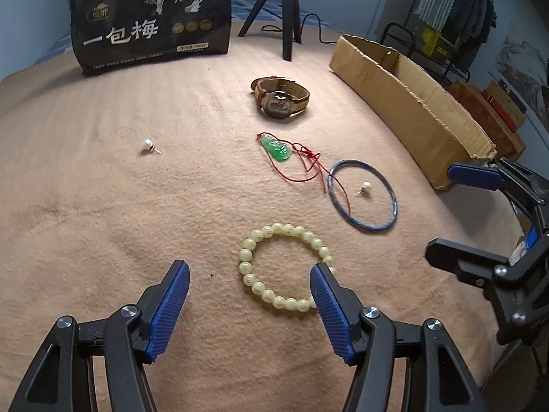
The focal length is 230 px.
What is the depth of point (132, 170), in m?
0.167
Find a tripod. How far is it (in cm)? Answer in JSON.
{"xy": [286, 12], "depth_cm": 27.6}
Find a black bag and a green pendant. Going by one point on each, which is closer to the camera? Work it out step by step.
Black bag: pixel (150, 19), depth: about 22.6 cm
Green pendant: pixel (277, 148), depth: about 19.0 cm
Depths: 19.0 < 22.6
Closer to the camera: green pendant
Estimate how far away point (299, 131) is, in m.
0.212
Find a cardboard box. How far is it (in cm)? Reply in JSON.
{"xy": [409, 103], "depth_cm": 19.1}
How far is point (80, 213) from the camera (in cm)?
14.2
